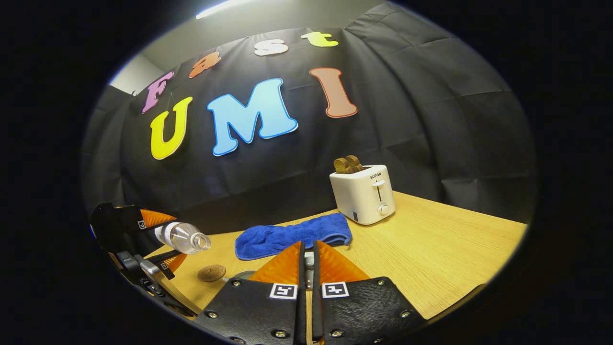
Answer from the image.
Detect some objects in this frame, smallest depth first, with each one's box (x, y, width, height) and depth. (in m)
round wooden coaster: [197, 264, 29, 18], 0.250 m
white toaster: [329, 165, 66, 60], 0.356 m
blue towel: [235, 213, 117, 47], 0.375 m
blue letter M: [207, 78, 91, 78], 0.560 m
brown letter I: [310, 68, 48, 50], 0.607 m

